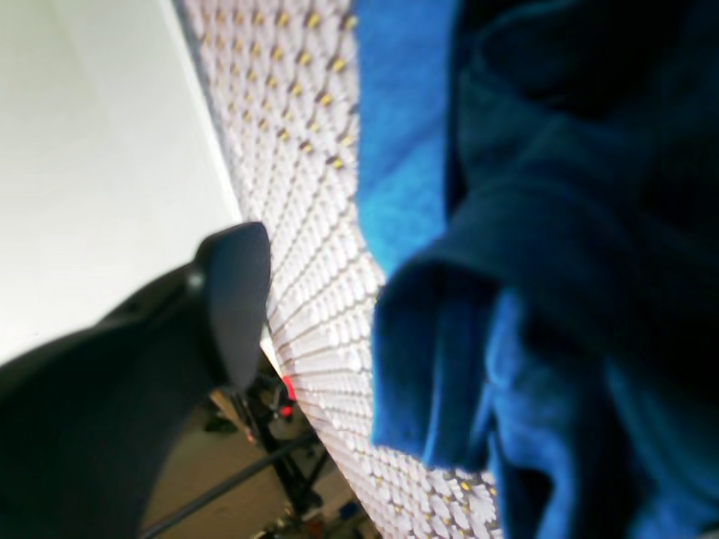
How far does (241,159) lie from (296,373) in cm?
40.4

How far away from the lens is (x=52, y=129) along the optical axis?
506mm

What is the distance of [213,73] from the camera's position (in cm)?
41.8

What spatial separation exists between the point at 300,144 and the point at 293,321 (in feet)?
1.024

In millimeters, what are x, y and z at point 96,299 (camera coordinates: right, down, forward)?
(-395, 45, 631)

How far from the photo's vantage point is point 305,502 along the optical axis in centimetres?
140.1

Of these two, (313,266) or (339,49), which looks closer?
(339,49)

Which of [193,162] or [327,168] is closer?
[327,168]

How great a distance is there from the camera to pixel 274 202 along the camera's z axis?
1.375 ft

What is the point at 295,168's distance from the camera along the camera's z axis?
32.6 centimetres

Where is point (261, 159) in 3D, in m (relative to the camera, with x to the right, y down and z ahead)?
(-0.094, -0.106, 0.396)

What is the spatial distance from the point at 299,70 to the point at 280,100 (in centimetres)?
4.6

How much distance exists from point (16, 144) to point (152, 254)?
20.5 cm

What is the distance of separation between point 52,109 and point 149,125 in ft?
0.328

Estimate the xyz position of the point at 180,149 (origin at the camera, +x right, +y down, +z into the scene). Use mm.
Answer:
(-243, -164, 570)

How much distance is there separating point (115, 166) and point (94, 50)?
138mm

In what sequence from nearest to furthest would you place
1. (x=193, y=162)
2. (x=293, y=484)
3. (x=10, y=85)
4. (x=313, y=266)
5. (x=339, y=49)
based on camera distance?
1. (x=339, y=49)
2. (x=313, y=266)
3. (x=10, y=85)
4. (x=193, y=162)
5. (x=293, y=484)

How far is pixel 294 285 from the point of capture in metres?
0.480

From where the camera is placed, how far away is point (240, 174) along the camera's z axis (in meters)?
0.498

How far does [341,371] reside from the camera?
0.462 m

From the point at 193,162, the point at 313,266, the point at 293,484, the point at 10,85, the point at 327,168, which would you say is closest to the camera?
the point at 327,168

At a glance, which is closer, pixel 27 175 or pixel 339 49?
pixel 339 49

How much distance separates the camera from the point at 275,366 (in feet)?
3.341
